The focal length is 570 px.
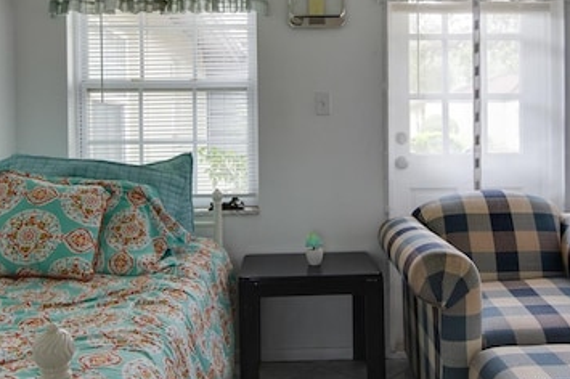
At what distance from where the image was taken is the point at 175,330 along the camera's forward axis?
1731 mm

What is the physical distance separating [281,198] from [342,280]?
2.01 feet

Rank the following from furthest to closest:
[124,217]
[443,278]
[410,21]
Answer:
1. [410,21]
2. [124,217]
3. [443,278]

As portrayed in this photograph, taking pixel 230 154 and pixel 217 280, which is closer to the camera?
pixel 217 280

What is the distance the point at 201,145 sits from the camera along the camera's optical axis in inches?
114

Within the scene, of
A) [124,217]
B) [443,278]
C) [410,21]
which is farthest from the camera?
[410,21]

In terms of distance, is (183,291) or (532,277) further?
(532,277)

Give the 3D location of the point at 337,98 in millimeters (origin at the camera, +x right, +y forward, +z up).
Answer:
(262, 2768, 446)

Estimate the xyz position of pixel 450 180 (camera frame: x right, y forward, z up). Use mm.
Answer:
(823, 2790, 44)

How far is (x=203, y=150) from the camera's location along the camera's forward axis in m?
2.90

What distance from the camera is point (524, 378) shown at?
1607mm

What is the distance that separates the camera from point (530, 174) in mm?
2793

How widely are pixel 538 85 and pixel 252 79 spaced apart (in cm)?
143

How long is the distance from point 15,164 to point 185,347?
126cm

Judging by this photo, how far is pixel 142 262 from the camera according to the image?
2189 millimetres

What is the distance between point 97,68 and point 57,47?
204mm

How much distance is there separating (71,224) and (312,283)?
948 millimetres

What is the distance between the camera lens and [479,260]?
2479mm

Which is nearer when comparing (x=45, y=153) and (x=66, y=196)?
(x=66, y=196)

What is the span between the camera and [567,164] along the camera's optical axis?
2746 mm

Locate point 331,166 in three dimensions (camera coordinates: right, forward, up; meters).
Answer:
(0.23, 2.81, 0.12)

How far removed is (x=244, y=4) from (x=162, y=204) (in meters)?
1.01

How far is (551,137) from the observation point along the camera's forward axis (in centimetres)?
275
